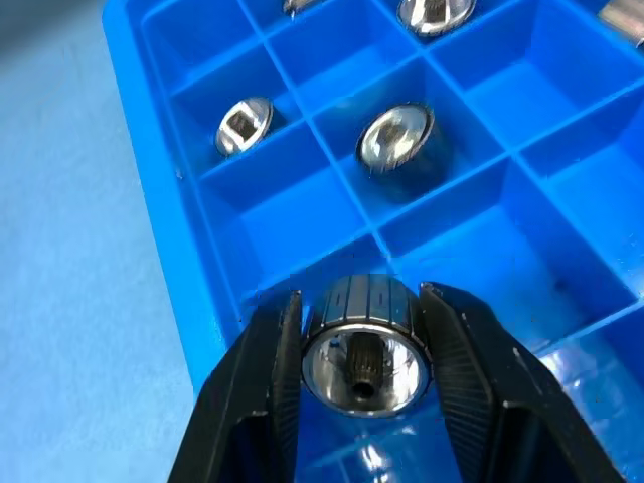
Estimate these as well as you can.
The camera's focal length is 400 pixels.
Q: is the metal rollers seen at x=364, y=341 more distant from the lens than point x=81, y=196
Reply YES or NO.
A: NO.
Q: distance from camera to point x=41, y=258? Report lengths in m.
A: 0.218
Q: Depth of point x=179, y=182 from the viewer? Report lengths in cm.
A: 13.5
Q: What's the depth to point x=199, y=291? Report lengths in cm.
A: 11.4
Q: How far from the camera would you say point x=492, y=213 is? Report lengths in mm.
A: 151
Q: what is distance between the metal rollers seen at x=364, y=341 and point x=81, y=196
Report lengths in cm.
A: 20.7
